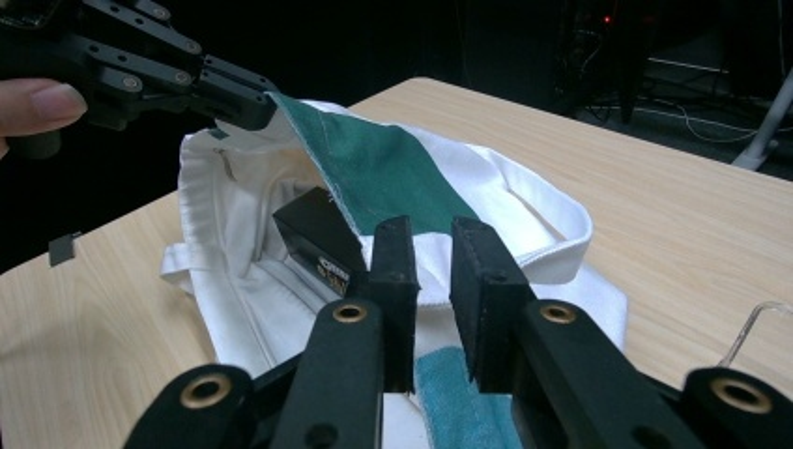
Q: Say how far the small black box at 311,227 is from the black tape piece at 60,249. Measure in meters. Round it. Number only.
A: 0.30
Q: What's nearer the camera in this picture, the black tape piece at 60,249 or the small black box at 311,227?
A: small black box
